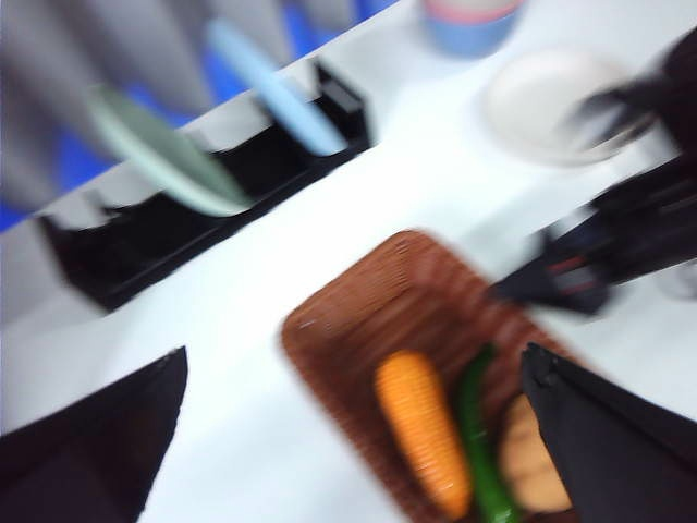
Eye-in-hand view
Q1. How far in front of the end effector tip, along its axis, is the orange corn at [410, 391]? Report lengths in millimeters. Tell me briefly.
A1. The orange corn at [410, 391] is 245 millimeters ahead.

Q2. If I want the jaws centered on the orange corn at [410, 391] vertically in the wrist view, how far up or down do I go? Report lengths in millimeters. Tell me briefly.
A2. I'd say 182 millimeters down.

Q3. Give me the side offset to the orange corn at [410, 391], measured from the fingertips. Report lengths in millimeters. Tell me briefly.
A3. It's 46 millimeters to the right.

